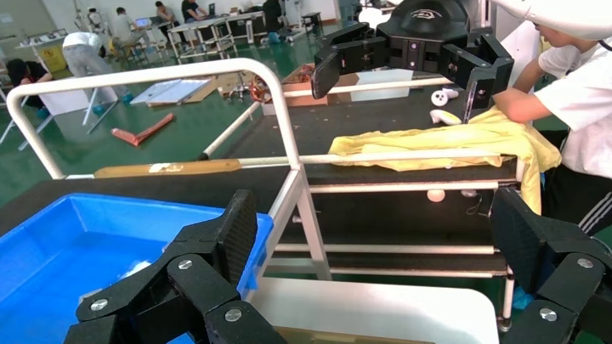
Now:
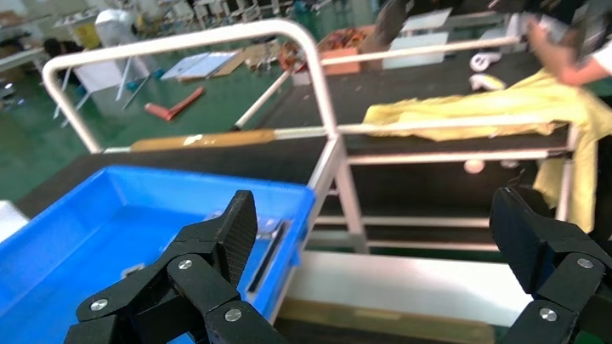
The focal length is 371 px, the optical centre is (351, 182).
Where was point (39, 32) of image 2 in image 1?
[1, 53]
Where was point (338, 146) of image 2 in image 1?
[300, 176]
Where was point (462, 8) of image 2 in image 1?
moved
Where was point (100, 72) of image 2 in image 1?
[65, 95]
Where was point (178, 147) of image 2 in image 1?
[144, 174]
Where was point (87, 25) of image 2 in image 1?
[54, 48]
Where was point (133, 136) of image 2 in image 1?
[98, 162]
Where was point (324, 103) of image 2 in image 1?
[287, 135]
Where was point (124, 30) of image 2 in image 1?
[93, 53]
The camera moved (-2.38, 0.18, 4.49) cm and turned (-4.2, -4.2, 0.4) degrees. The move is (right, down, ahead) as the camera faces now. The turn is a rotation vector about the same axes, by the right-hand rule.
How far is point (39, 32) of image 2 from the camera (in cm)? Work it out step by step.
Same point in image 1: (1, 53)
Lens distortion: small
Without the rotation = (1, 53) rotated by (4.2, 4.2, -0.4) degrees = (40, 33)
Disparity in x = 40 − 39 = 1 px, too small to triangulate
Estimated depth ≈ 509.1 cm
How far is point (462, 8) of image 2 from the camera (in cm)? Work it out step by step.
Same point in image 1: it moved, so can't triangulate
Estimated depth ≈ 26.2 cm
